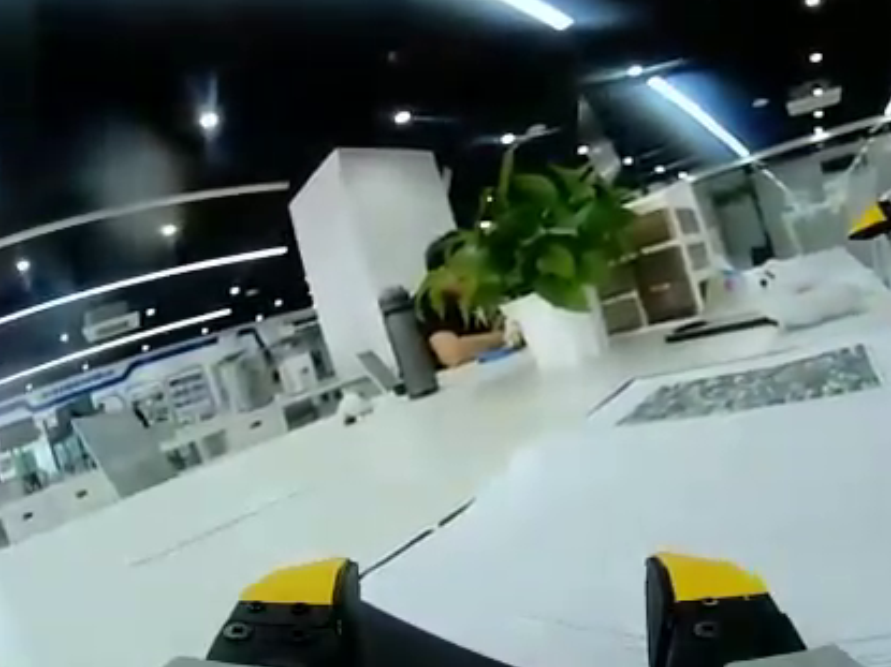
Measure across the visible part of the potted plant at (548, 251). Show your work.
Real size ≈ 29.0 cm
Edges: (511, 321), (592, 169)
Size in pixels = √((592 - 511)² + (321 - 169)²) = 172 px
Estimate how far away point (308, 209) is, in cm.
376.8
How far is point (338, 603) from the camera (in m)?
0.086
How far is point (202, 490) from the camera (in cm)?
58.1
